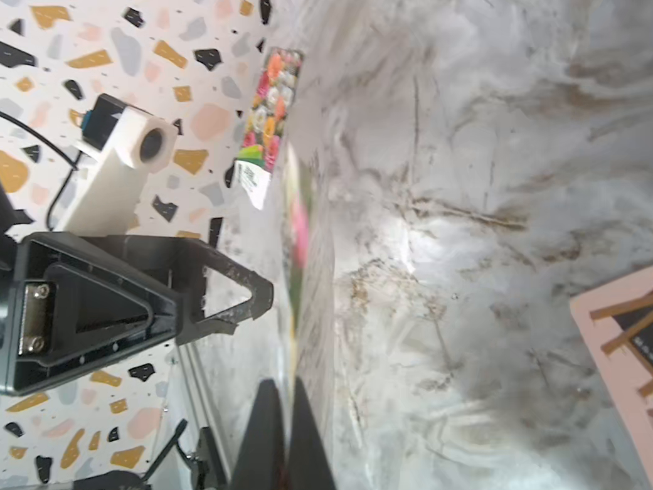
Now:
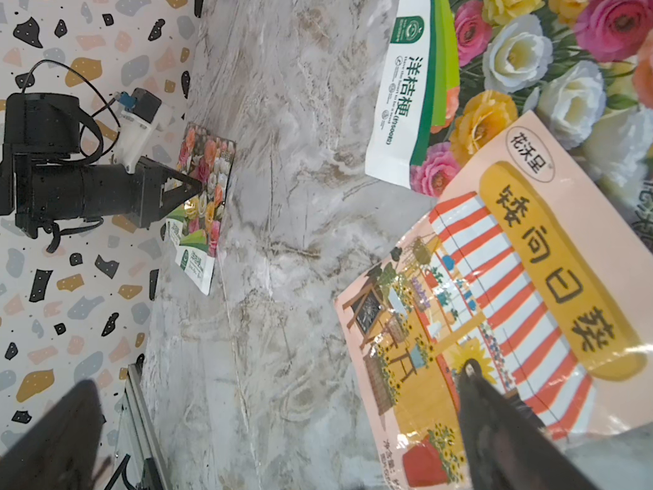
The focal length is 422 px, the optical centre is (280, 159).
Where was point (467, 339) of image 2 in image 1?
out of view
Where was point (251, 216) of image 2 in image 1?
[376, 162]
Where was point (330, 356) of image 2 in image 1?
[548, 386]
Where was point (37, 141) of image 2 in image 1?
moved
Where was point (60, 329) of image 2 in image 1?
hidden
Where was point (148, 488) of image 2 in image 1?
[206, 462]
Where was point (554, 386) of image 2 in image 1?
out of view
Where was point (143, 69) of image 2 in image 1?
out of view
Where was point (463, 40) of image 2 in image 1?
out of view
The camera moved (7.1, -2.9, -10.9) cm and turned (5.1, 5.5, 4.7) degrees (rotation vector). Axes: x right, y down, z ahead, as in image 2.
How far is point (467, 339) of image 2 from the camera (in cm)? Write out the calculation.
In image 1: out of view, so can't triangulate
Depth ≈ 20.4 cm
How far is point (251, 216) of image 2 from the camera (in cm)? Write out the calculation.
In image 1: (376, 162)
Lens distortion: small
Corrected for the turn = (376, 162) rotated by (-5.1, -5.5, -4.7) degrees = (336, 193)
Disparity in x = 336 - 251 = 85 px
Pixels from centre = 336 - 280 = 56 px
Depth = (focal length * move right - pixels from centre * move ahead) / disparity = (422 * 7.1 - 56 * (-10.9)) / 85 = (2996.2 - (-610.4)) / 85 = 3606.6 / 85 = 42.4 cm
